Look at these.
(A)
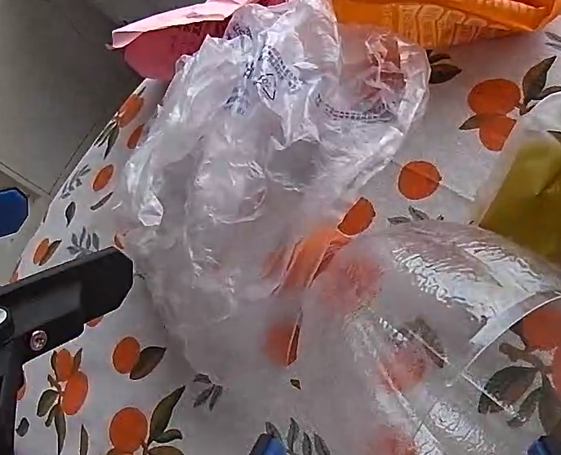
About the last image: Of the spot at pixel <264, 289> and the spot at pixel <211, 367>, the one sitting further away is the spot at pixel <211, 367>.
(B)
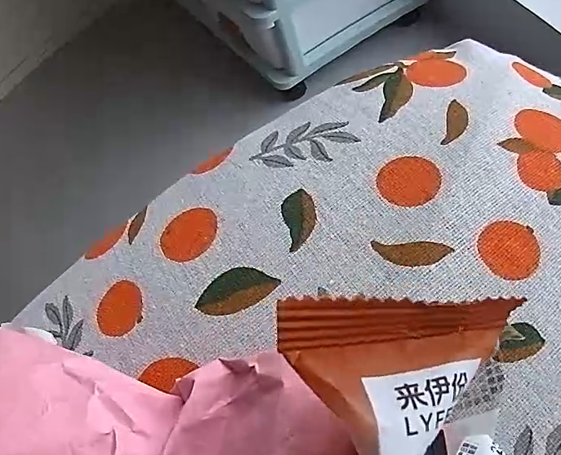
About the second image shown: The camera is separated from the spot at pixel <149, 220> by 18.1 centimeters.
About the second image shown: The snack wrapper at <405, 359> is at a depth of 9.1 centimeters.
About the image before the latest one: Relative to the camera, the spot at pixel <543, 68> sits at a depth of 22.4 centimeters.
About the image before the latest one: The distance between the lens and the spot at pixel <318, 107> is 17.9 centimeters.
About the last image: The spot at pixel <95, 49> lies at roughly 119.2 centimeters from the camera.
